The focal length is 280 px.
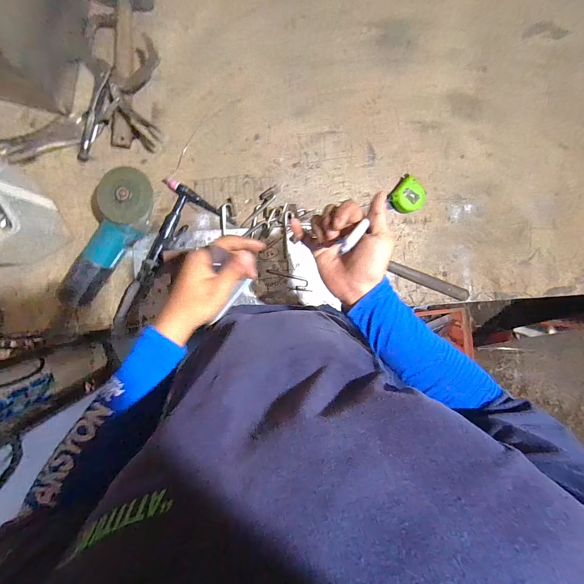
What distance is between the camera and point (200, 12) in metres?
0.57

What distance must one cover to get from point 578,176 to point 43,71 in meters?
1.08

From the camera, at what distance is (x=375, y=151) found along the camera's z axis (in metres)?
0.61

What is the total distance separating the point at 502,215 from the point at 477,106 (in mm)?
238

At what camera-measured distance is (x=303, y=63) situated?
23.23 inches

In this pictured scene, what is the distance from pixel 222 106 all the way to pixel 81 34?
0.29 meters

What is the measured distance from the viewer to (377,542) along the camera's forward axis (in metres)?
0.14

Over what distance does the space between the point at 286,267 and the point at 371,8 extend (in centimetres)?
56.6

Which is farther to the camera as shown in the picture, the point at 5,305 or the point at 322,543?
the point at 5,305

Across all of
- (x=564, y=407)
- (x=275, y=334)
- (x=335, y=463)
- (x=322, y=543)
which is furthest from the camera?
(x=564, y=407)

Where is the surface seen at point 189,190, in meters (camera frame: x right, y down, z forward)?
(-0.215, -0.214, 0.592)

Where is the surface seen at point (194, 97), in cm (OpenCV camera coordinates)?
(-20.3, -40.3, 58.5)

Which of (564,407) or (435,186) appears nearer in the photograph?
(435,186)

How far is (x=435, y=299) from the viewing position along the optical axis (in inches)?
26.07

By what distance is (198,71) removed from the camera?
0.58m

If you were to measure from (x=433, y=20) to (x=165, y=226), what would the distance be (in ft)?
2.32

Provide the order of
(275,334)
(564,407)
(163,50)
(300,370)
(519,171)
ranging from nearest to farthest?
(300,370)
(275,334)
(163,50)
(519,171)
(564,407)

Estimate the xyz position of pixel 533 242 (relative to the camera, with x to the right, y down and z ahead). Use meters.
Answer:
(0.550, -0.112, 0.650)

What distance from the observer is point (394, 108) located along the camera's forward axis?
0.61 meters

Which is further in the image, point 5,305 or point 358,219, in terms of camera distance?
point 5,305

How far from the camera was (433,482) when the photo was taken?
165mm

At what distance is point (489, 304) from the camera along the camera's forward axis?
4.941 ft

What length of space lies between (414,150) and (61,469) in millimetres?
773
